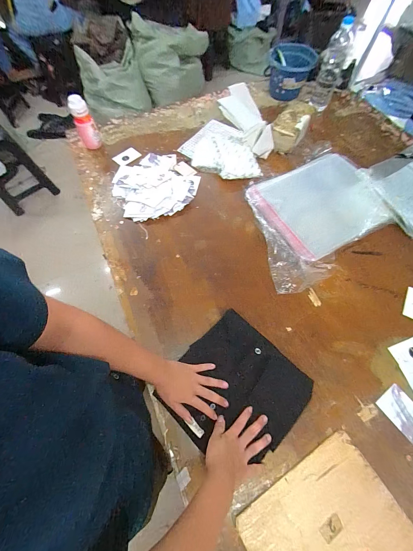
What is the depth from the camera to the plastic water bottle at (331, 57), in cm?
87.7
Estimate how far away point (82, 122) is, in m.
0.812
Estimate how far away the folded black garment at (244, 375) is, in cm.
54.3
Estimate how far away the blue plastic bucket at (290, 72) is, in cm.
99.7
